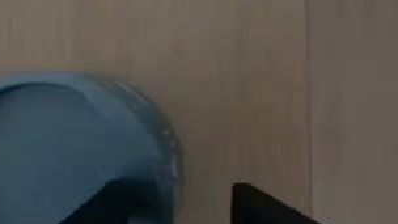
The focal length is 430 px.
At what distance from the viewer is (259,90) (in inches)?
5.77

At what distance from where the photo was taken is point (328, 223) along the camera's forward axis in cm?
16.9

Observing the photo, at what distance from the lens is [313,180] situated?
16.7cm

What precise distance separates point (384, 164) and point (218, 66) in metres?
0.074

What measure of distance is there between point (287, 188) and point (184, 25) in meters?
0.066

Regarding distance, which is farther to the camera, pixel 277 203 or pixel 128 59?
pixel 128 59

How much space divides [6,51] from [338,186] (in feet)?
0.437

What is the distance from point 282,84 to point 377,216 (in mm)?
67

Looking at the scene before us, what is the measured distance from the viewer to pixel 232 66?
0.146 meters

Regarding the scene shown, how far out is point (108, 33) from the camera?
145 mm

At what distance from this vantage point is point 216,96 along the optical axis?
0.147m

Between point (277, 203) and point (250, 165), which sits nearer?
point (277, 203)

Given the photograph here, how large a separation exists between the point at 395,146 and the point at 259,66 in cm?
6.2

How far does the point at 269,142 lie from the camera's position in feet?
0.487

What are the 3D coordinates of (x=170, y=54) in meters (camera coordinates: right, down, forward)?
(-0.010, -0.020, 0.146)

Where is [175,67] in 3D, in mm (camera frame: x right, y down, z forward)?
(-8, -15, 146)

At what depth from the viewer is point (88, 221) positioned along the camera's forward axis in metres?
0.077

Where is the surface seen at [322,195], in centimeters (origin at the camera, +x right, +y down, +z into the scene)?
(4.7, 3.2, 16.8)

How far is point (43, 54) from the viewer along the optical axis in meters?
0.145

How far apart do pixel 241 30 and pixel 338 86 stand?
4.5 cm
